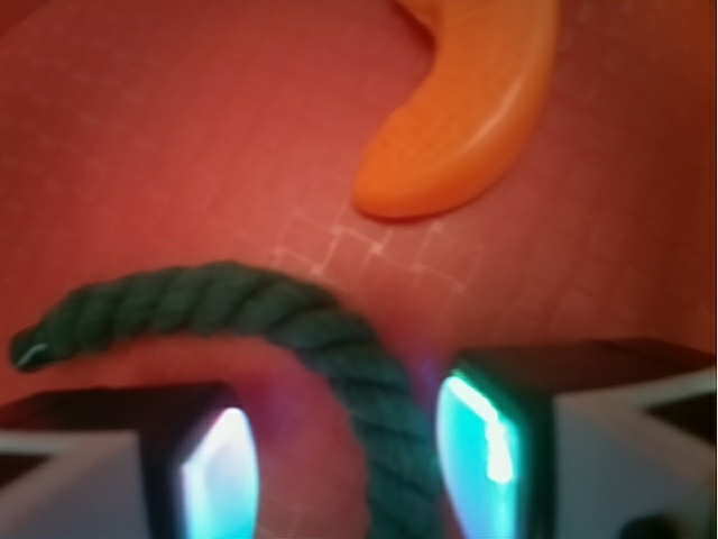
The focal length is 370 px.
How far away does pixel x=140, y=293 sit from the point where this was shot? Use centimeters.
6.3 cm
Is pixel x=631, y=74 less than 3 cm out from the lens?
nope
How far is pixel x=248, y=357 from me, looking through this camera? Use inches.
2.7 in
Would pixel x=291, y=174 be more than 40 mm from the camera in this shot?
yep
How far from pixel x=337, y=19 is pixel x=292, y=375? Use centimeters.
6.9 cm
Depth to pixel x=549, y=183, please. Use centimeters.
6.6 cm
